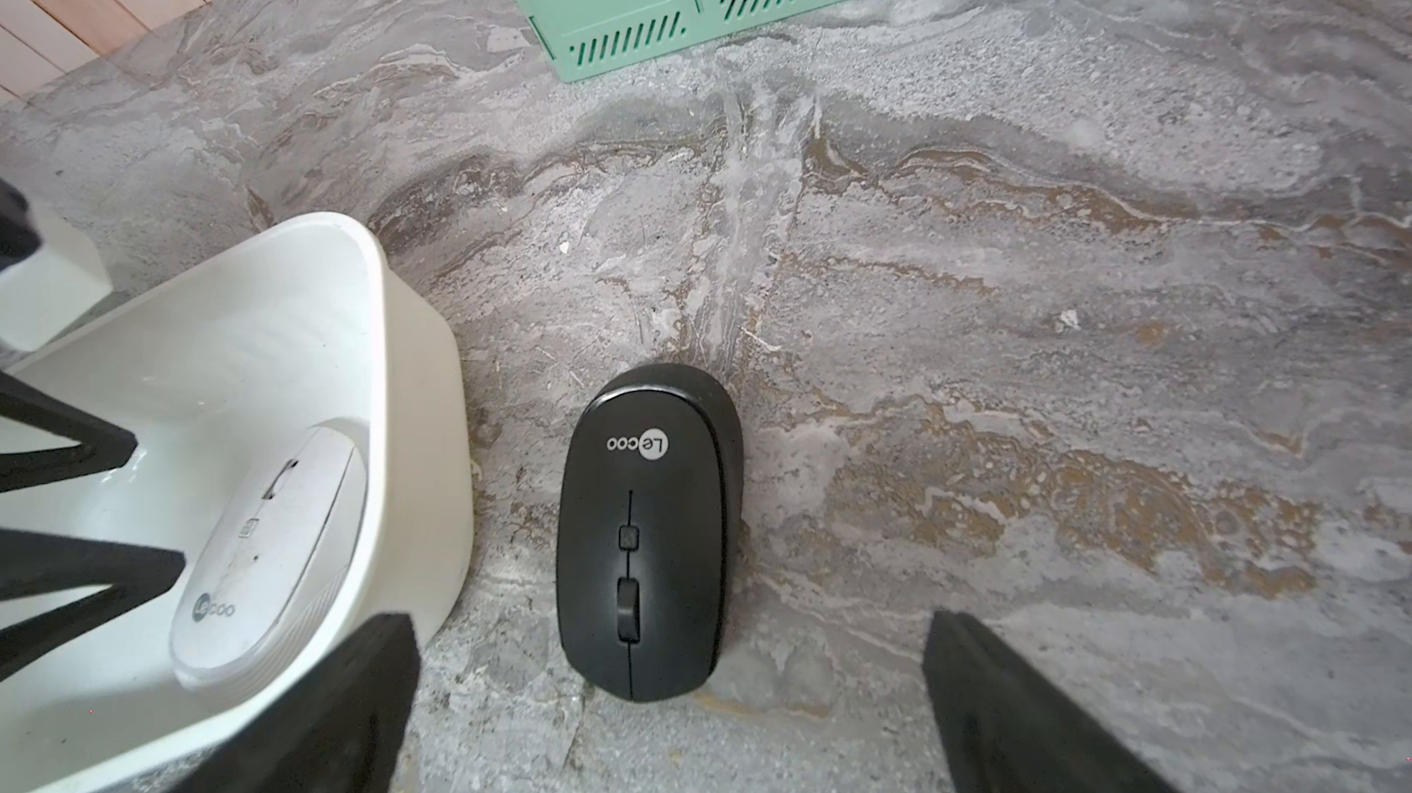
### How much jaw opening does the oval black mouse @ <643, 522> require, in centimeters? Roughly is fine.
Looks like 6cm.

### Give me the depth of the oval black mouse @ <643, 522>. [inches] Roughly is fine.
The camera is 7in from the oval black mouse @ <643, 522>.

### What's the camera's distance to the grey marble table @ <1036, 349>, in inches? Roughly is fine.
About 7in from the camera.

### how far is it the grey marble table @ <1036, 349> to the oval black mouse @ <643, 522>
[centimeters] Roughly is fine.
Around 14cm, point to point.

